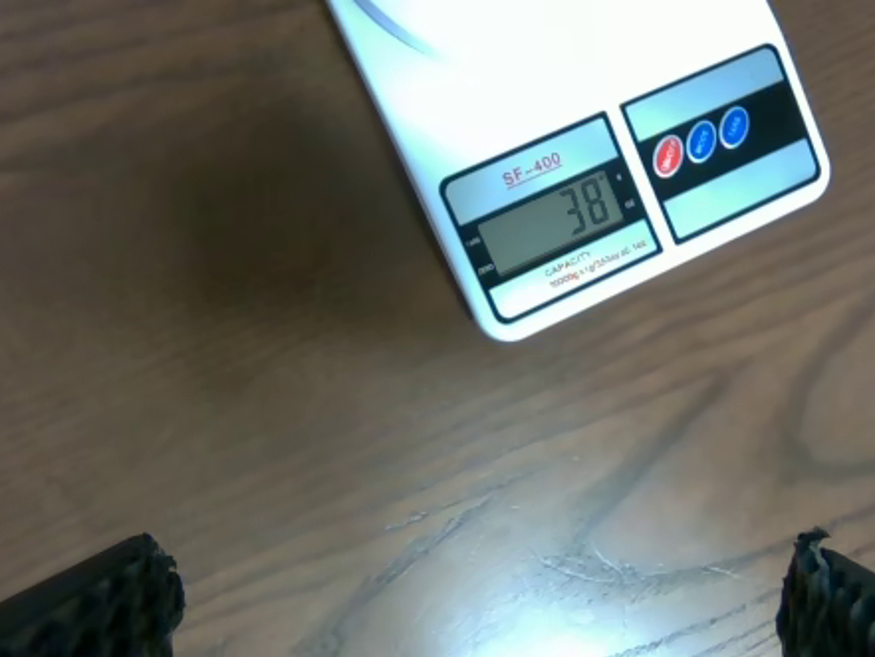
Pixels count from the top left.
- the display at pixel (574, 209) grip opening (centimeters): 2.0
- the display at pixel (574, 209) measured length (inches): 2.0
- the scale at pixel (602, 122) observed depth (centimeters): 23.3
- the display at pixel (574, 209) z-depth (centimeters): 23.2
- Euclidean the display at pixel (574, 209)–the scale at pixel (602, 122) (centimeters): 3.4
